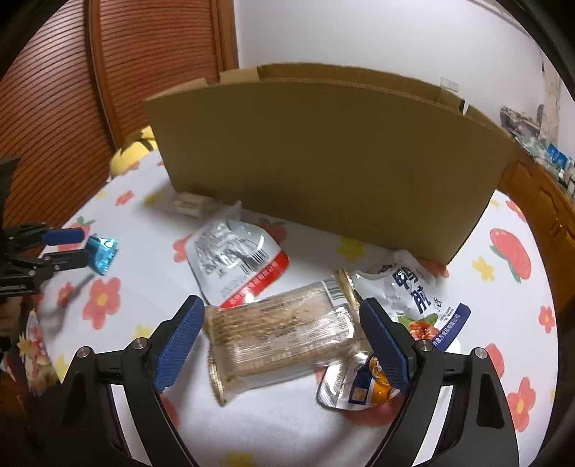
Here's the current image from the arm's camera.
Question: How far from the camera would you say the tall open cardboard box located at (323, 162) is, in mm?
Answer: I'd say 139 millimetres.

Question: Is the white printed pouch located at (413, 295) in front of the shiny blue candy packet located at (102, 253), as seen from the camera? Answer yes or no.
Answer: yes

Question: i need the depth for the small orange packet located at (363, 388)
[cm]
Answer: I'd say 9.6 centimetres.

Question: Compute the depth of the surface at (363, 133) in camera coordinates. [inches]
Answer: 4.4 inches or so.

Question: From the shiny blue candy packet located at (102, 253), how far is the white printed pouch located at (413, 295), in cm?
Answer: Roughly 27.3 centimetres in a straight line.

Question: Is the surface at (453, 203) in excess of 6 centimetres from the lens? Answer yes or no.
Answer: yes

